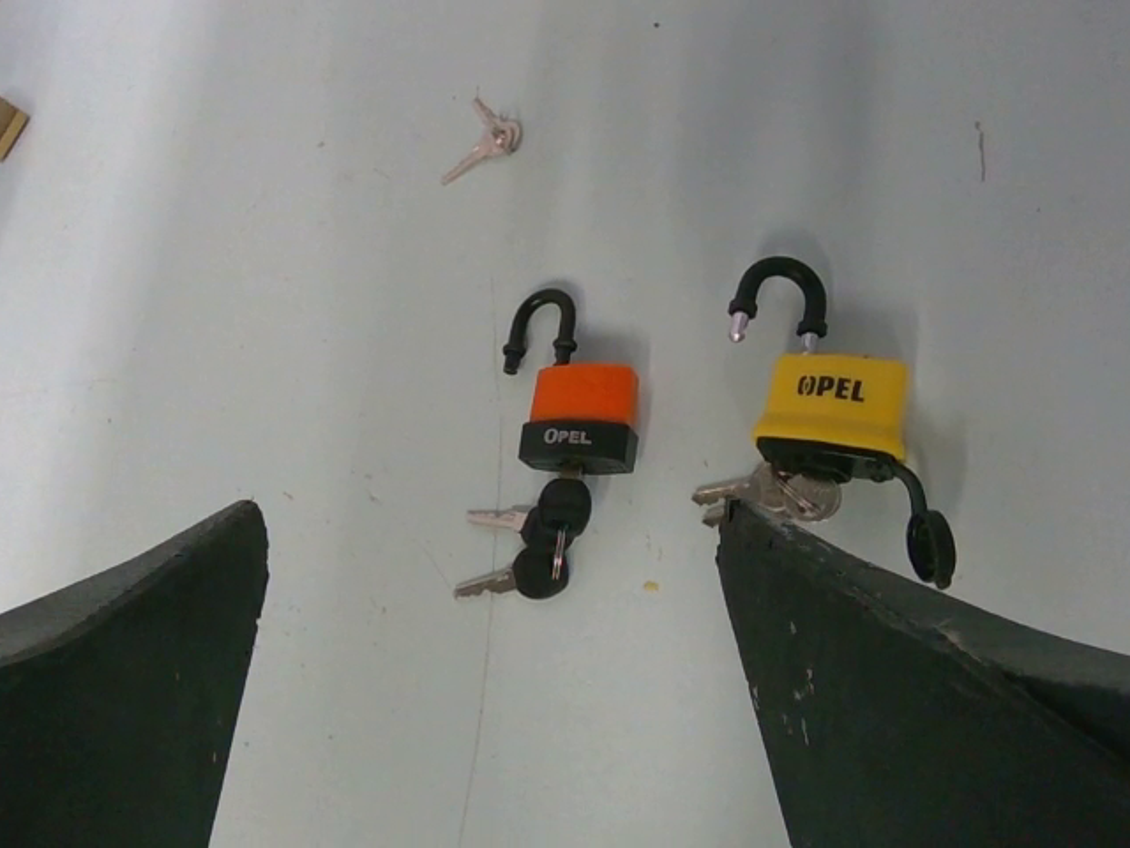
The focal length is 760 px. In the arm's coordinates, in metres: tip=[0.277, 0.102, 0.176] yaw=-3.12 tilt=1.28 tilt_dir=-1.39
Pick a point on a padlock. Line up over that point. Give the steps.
Padlock: at (580, 437)
Where the gripper would land: (690, 608)
Error right in the image ≈ -0.032 m
Error up in the image ≈ 0.065 m
Image right, in the arm's axes = (cos(yaw), sin(yaw)) = (cos(-3.12), sin(-3.12)) = (-1.000, -0.022)
Image up, in the arm's axes = (-sin(yaw), cos(yaw)) = (0.022, -1.000)
Move = error right × image right + error up × image up = -0.032 × (-1.000, -0.022) + 0.065 × (0.022, -1.000) = (0.033, -0.064) m
Goal = tip + move = (0.277, 0.102) + (0.033, -0.064) = (0.310, 0.038) m
Length of the move = √(0.033² + (-0.064)²) = 0.072 m
Lined up to begin with (within 0.02 m)? 0.072 ≥ 0.02, so no
